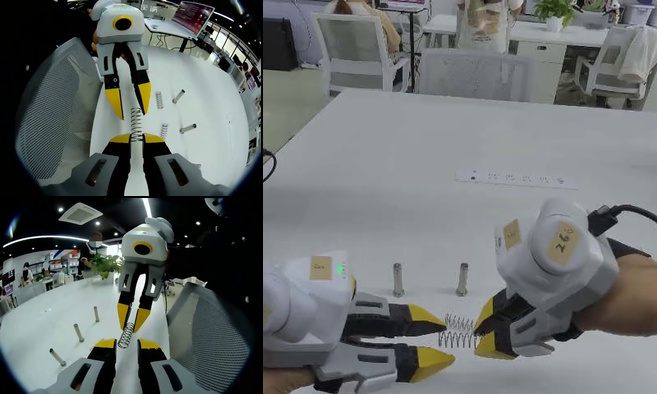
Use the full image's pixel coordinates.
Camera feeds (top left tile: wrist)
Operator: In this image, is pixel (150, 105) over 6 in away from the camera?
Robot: yes
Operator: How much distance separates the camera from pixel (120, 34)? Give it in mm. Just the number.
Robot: 106
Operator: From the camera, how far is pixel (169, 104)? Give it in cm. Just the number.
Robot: 24.6
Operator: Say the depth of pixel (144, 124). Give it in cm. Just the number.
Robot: 21.0
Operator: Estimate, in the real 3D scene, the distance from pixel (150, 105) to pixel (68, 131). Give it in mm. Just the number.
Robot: 233
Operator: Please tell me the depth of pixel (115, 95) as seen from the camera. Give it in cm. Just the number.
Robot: 12.2
